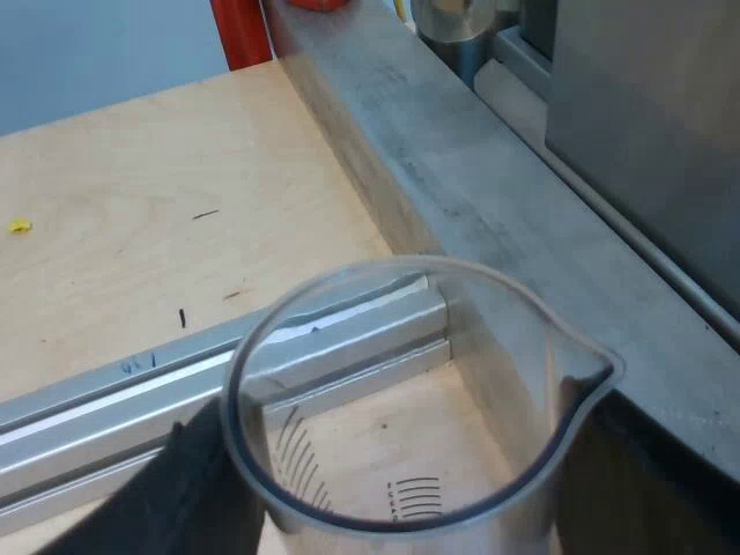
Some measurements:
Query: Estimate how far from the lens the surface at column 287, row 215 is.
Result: Around 32.5 centimetres.
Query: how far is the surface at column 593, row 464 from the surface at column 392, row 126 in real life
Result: Around 20.5 centimetres.
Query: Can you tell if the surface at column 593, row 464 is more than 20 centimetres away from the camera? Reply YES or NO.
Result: NO.
